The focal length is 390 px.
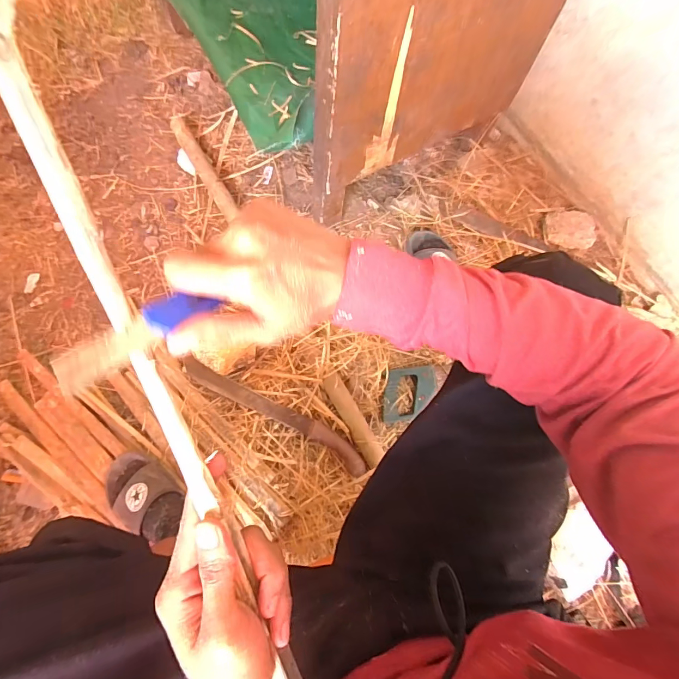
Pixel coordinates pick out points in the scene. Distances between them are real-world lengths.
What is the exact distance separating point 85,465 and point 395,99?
0.88m

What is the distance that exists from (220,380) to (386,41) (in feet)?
2.08

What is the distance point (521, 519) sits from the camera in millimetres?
357

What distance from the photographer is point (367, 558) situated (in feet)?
1.39

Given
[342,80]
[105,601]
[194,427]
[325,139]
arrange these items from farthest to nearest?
[194,427]
[325,139]
[342,80]
[105,601]

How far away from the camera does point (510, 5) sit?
643 millimetres

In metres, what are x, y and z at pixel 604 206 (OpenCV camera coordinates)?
(0.596, -0.299, 0.867)

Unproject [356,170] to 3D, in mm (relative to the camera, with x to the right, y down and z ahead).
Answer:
(32, -323, 738)

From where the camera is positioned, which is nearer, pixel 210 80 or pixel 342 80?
pixel 342 80

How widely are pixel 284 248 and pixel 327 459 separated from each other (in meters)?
0.60

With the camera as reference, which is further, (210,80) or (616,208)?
(210,80)

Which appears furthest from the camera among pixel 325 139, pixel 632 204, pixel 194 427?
pixel 632 204

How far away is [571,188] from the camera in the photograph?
0.92 m

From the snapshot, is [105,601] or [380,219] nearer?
[105,601]

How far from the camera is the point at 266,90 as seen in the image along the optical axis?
75.9cm

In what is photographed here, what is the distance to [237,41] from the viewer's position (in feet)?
2.60

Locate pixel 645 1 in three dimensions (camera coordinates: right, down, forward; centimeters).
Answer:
(47.7, -52.6, 60.1)

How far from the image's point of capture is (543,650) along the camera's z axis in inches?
9.30

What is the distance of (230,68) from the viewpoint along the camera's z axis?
77.3 centimetres

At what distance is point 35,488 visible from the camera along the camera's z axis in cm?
72.0

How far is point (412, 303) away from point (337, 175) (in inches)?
21.20

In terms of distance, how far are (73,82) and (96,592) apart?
1159mm

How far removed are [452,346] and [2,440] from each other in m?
0.86
